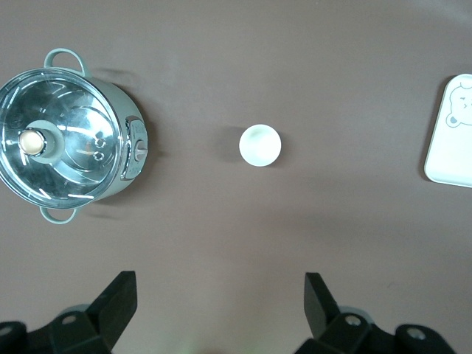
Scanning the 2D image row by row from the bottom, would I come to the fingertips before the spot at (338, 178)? yes
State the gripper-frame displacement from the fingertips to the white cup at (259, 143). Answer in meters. 0.052 to the right, 0.099 up, 0.403 forward
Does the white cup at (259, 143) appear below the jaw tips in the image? no
